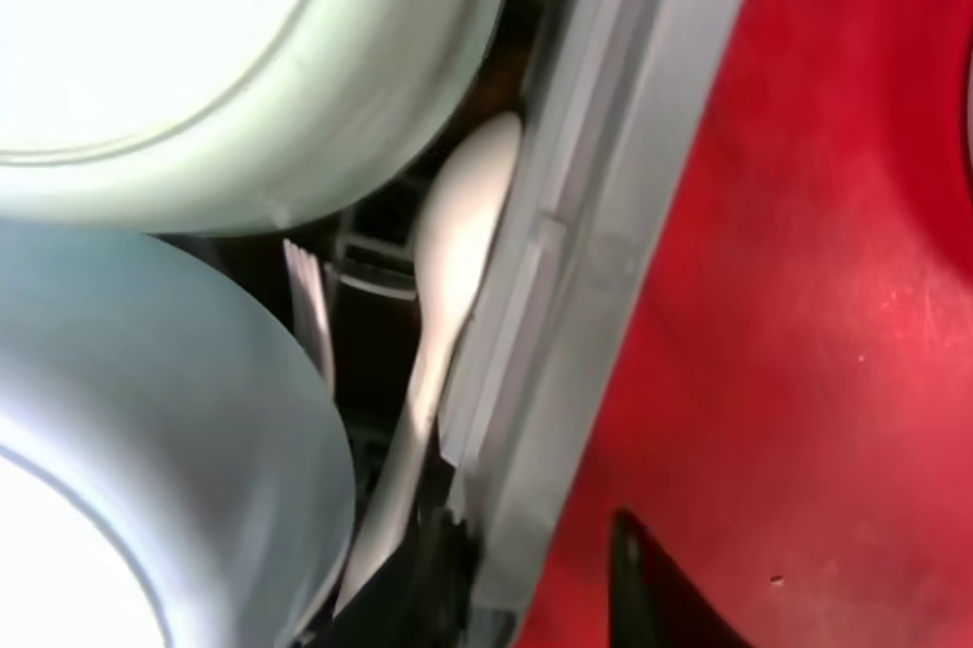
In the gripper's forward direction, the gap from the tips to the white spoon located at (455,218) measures 5.1cm.
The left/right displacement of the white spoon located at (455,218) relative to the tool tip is 1.7cm to the left.
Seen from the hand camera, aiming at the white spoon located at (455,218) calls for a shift up.
